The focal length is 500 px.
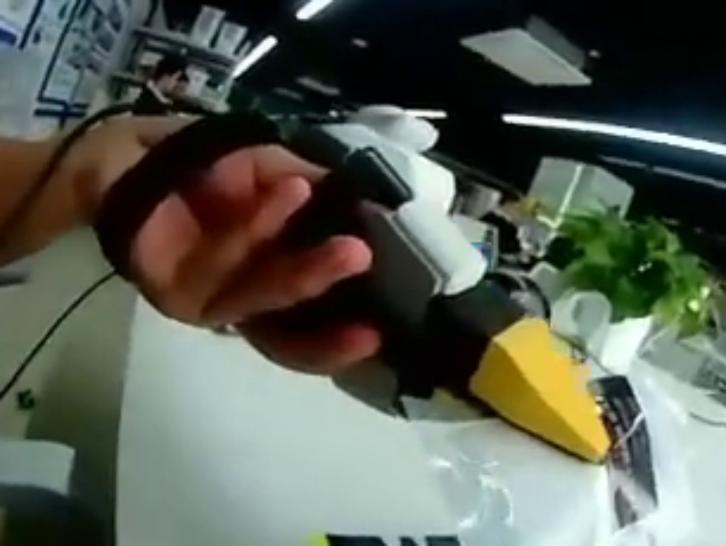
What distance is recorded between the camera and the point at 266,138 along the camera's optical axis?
19.9 cm

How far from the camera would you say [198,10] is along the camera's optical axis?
5.265 meters

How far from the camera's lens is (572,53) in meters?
3.610

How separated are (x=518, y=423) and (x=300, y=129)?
5.65 inches

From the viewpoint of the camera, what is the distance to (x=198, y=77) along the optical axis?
534.5cm

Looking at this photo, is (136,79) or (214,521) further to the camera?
(136,79)

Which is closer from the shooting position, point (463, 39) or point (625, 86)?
point (625, 86)

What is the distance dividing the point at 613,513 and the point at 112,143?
245 mm

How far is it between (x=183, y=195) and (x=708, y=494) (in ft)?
1.747

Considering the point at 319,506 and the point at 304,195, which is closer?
the point at 304,195

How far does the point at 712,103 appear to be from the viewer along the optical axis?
3130 millimetres

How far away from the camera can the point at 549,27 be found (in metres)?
3.509

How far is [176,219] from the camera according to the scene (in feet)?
0.613

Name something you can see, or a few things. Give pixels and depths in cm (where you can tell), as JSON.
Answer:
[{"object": "table", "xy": [236, 461], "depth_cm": 26.8}, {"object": "potted plant", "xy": [639, 259], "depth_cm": 83.6}, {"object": "clear packet", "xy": [634, 456]}]

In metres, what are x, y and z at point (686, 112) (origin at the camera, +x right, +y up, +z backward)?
(2.655, 1.489, -3.519)

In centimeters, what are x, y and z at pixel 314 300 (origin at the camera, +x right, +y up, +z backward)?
(-1.8, -1.0, -18.3)

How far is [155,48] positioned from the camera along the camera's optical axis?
5149 millimetres

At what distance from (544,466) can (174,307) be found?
14.9cm
